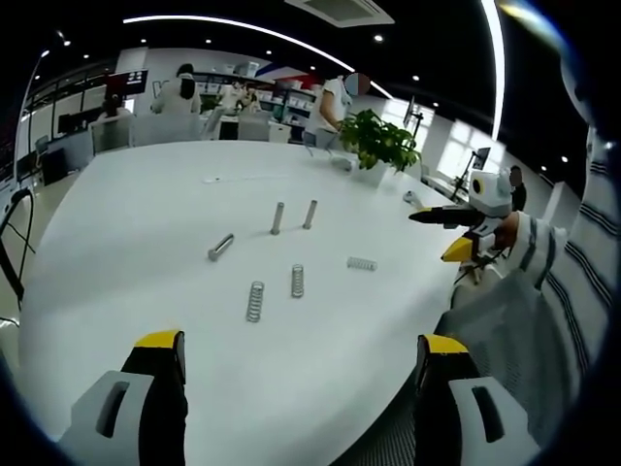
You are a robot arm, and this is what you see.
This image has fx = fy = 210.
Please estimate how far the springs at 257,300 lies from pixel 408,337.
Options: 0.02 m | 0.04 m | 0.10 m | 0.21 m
0.21 m
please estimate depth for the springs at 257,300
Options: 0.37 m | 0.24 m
0.24 m
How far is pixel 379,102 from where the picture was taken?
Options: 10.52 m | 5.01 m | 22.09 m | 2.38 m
5.01 m
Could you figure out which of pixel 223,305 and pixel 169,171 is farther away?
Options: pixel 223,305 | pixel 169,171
pixel 169,171
